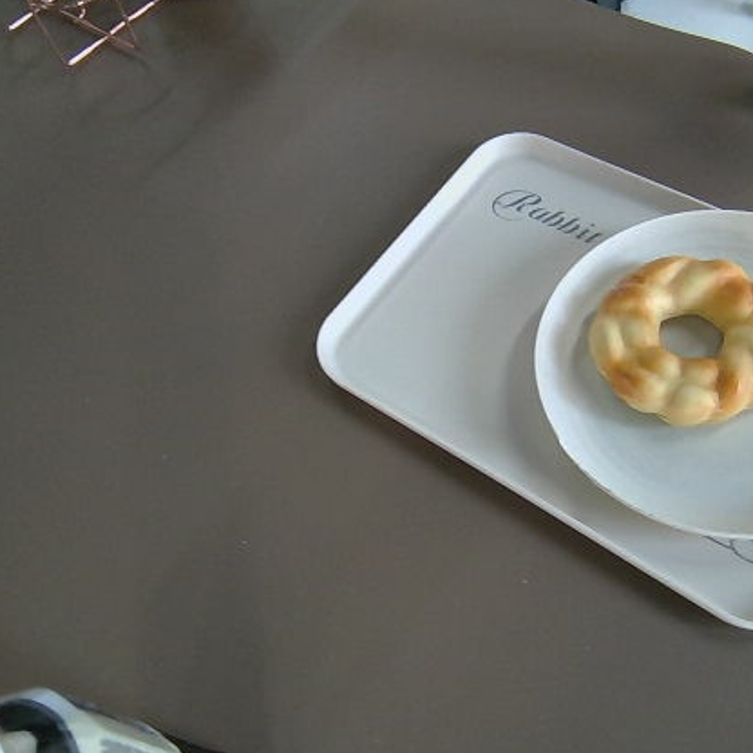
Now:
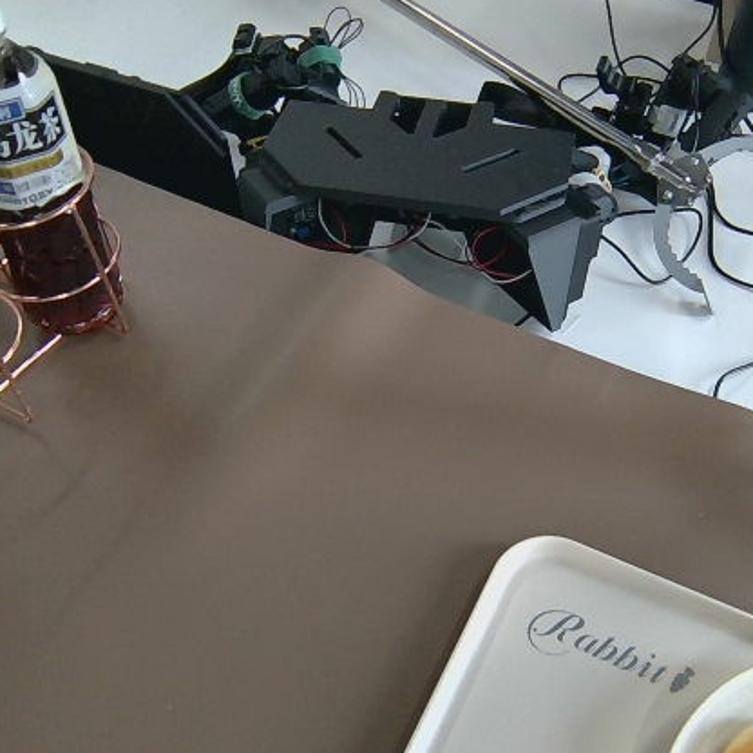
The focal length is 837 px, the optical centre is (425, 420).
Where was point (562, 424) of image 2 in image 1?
[565, 60]
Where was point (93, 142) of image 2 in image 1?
out of view
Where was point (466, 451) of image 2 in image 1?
[476, 79]
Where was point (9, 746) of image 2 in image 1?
[100, 254]
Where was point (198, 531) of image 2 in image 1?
[251, 128]
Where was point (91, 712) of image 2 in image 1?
[157, 237]
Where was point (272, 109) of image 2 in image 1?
out of view
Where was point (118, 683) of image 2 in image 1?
[178, 221]
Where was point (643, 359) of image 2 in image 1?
hidden
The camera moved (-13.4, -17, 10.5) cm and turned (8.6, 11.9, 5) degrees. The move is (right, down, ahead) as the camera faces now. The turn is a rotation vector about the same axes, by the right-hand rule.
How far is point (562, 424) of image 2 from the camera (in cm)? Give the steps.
Same point in image 1: (565, 60)
Lens distortion: small
Corrected for the turn = (565, 60) rotated by (-8.6, -11.9, -5) degrees = (362, 201)
Shift in y = 201 - 424 = -223 px
Pixels from centre = 201 - 420 = -219 px
Depth = (focal length * move down - pixels from centre * move ahead) / shift = (837 * (-17) - (-219) * 10.5) / (-223) = (-14229 - (-2299.5)) / (-223) = -11929.5 / (-223) = 53.5 cm
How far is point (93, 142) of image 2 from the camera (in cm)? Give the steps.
Same point in image 1: out of view, so can't triangulate
Depth: about 73.5 cm
